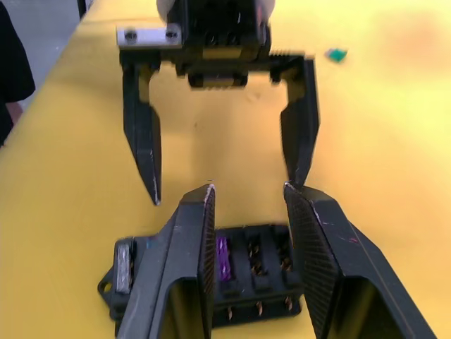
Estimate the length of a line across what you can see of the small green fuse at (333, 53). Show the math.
Actual size ≈ 1.9 cm
Opposite edges: (326, 52), (345, 57)
Apparent size = √((345 − 326)² + (57 − 52)²) = 20 px
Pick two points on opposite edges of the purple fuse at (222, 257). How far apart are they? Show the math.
Actual size ≈ 2.2 cm
Opposite edges: (220, 237), (226, 280)
Apparent size = √((226 − 220)² + (280 − 237)²) = 43 px
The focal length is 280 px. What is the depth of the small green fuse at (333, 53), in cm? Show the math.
Depth = focal length × actual size / apparent size = 280 × 1.9 / 20 = 26.6 cm
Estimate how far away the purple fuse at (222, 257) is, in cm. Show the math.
Depth = focal length × actual size / apparent size = 280 × 2.2 / 43 = 14.3 cm
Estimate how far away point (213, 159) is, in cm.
19.6
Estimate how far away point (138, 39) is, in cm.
13.6
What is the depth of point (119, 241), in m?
0.139
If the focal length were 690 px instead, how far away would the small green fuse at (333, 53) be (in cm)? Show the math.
Depth = focal length × actual size / apparent size = 690 × 1.9 / 20 = 65.5 cm
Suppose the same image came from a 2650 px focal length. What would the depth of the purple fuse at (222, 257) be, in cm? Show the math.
Depth = focal length × actual size / apparent size = 2650 × 2.2 / 43 = 135.6 cm
